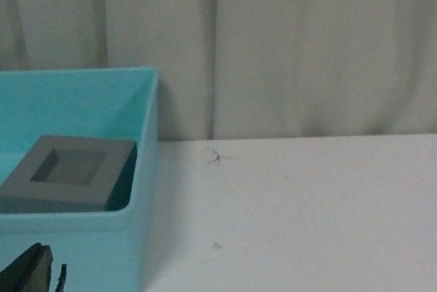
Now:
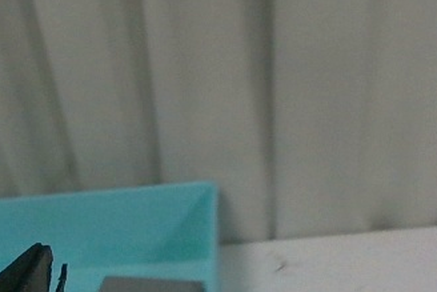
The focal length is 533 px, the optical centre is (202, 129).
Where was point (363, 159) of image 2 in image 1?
[299, 57]
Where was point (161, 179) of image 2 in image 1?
[106, 66]
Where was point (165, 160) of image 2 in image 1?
[112, 42]
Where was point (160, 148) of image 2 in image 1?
[107, 28]
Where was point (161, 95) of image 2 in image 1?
out of view
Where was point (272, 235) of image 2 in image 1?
[210, 134]
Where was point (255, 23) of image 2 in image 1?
out of view
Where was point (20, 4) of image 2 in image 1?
out of view
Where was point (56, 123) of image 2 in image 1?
out of view
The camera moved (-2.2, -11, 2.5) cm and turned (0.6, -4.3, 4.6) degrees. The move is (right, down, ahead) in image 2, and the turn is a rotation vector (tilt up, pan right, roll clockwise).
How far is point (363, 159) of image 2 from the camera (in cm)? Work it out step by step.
Match in image 1: (299, 57)
Lens distortion: small
With the camera's turn undone = (299, 57) rotated by (-0.6, 4.3, -4.6) degrees = (335, 52)
Disparity in y = 52 - 159 = -107 px
Pixels from centre = 52 - 129 = -77 px
Depth = (focal length * move down - pixels from centre * move ahead) / disparity = (533 * (-11) - (-77) * 2.5) / (-107) = (-5863 - (-192.5)) / (-107) = -5670.5 / (-107) = 53.0 cm
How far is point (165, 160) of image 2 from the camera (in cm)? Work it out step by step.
Match in image 1: (112, 42)
Lens distortion: small
With the camera's turn undone = (112, 42) rotated by (-0.6, 4.3, -4.6) degrees = (146, 54)
Disparity in y = 54 - 160 = -106 px
Pixels from centre = 54 - 129 = -75 px
Depth = (focal length * move down - pixels from centre * move ahead) / disparity = (533 * (-11) - (-75) * 2.5) / (-106) = (-5863 - (-187.5)) / (-106) = -5675.5 / (-106) = 53.5 cm
